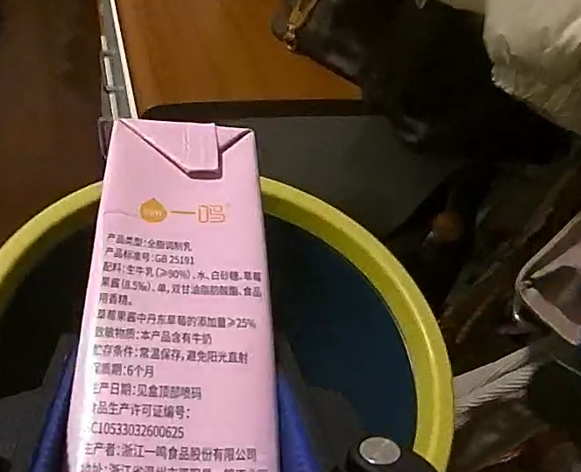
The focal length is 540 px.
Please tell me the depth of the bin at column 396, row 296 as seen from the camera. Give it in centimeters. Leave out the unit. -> 28.4
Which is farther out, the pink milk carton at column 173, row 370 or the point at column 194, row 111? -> point at column 194, row 111
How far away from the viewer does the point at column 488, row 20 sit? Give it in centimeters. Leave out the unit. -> 28.4
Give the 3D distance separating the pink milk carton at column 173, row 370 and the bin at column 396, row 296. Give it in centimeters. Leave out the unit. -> 20.3
